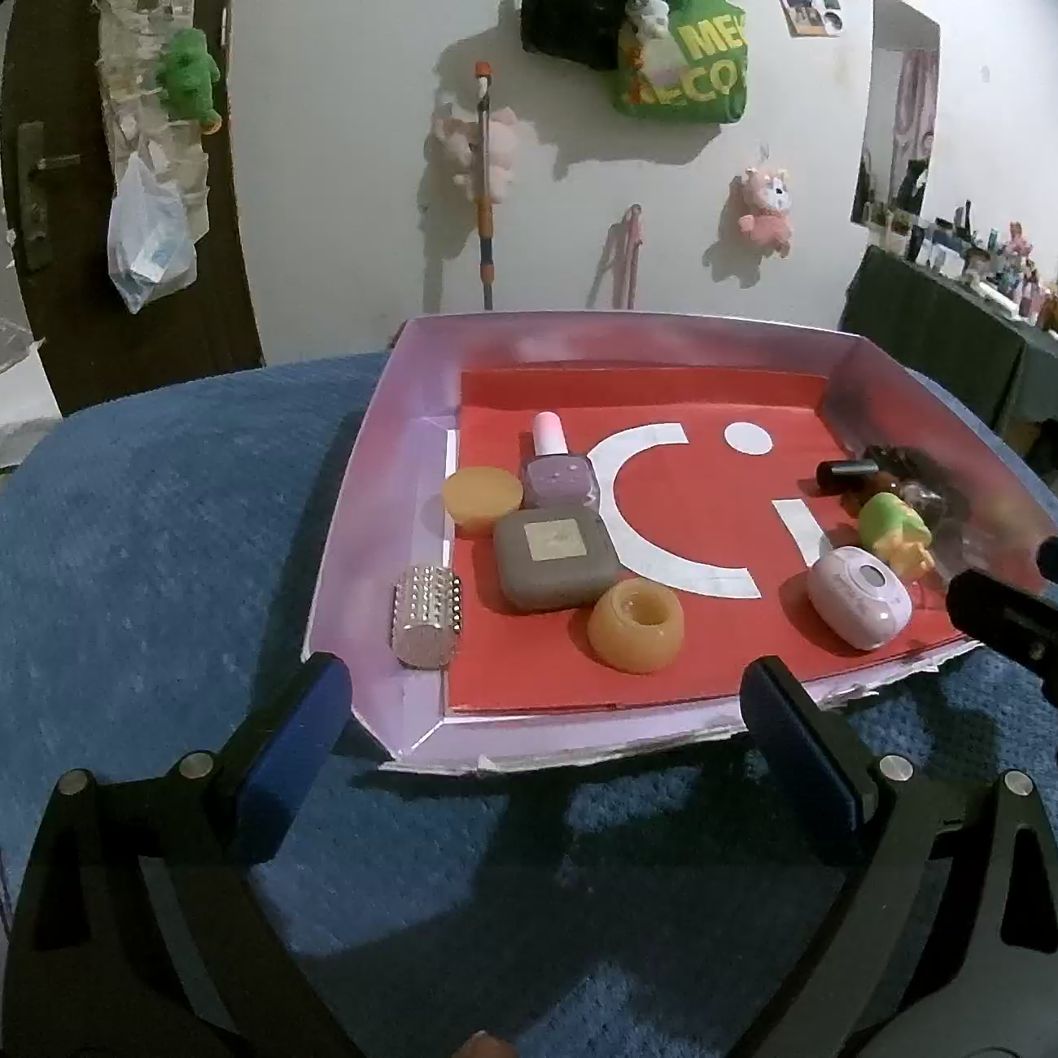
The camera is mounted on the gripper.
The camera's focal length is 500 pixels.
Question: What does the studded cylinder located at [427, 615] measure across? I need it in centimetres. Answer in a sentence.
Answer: The width of the studded cylinder located at [427, 615] is 2.4cm.

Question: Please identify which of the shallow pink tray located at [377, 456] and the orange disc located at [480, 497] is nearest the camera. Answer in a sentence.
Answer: Measured from the camera, the closer of the shallow pink tray located at [377, 456] and the orange disc located at [480, 497] is the shallow pink tray.

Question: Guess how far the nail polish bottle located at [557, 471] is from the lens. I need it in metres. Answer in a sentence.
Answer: The estimated depth of the nail polish bottle located at [557, 471] from the camera is 0.238m.

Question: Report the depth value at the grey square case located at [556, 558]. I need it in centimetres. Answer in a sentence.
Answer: The z-distance from the camera to the grey square case located at [556, 558] is 19.6cm.

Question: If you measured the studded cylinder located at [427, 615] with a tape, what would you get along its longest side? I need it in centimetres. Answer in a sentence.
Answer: The object referred to as the studded cylinder located at [427, 615] is roughly 3.8cm long.

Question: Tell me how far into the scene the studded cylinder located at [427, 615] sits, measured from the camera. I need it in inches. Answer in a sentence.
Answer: The camera is separated from the studded cylinder located at [427, 615] by 6.5in.

